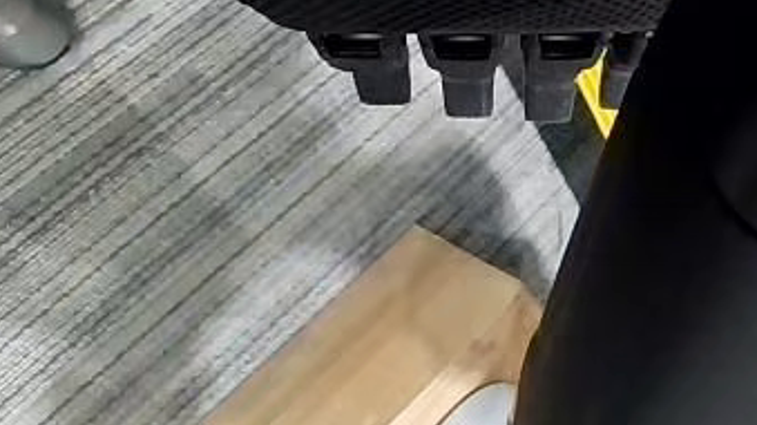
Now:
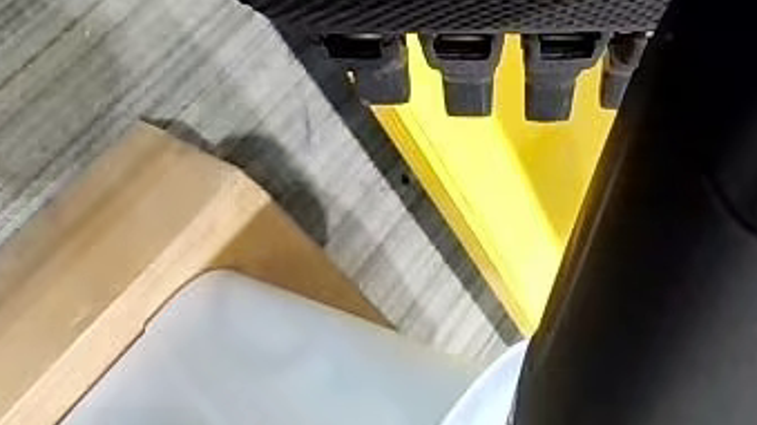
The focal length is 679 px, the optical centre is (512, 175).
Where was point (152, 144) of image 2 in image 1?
[431, 250]
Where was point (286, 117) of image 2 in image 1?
[542, 223]
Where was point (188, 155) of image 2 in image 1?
[468, 264]
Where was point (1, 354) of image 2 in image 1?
out of view
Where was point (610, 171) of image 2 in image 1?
on the gripper
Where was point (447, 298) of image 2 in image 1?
out of view
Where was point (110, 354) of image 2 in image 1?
out of view
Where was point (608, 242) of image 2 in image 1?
on the gripper
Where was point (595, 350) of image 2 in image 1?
on the gripper
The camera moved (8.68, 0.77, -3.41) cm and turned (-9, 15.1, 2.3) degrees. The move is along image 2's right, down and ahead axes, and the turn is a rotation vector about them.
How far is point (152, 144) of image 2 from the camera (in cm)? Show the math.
Match in image 1: (431, 250)
Lens distortion: small
Corrected for the turn = (431, 250) rotated by (9, -15.1, -2.3) degrees = (241, 151)
Parallax in x = 241 - 152 = 89 px
Pixels from centre = 241 - 512 = -271 px
Depth = (focal length · move right - pixels from centre · move ahead) / parallax = (679 · 8.68 - (-271) · (-3.41)) / 89 = (5893.72 - 924.11) / 89 = 4969.61 / 89 = 55.8 cm
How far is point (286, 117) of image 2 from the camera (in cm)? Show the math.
Match in image 1: (542, 223)
Lens distortion: small
Corrected for the turn = (542, 223) rotated by (9, -15.1, -2.3) degrees = (360, 118)
Parallax in x = 360 - 286 = 74 px
Pixels from centre = 360 - 512 = -152 px
Depth = (focal length · move right - pixels from centre · move ahead) / parallax = (679 · 8.68 - (-152) · (-3.41)) / 74 = (5893.72 - 518.32) / 74 = 5375.4 / 74 = 72.6 cm
